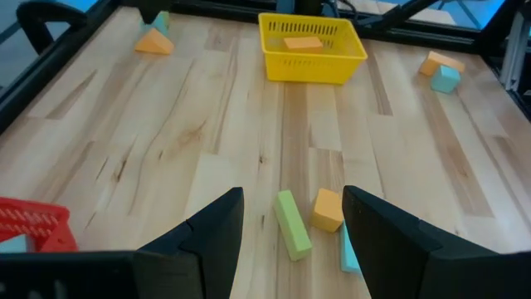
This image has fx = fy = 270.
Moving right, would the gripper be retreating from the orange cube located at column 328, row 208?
no

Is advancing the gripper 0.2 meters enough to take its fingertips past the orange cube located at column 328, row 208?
yes

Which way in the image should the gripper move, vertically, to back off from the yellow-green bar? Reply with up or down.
up

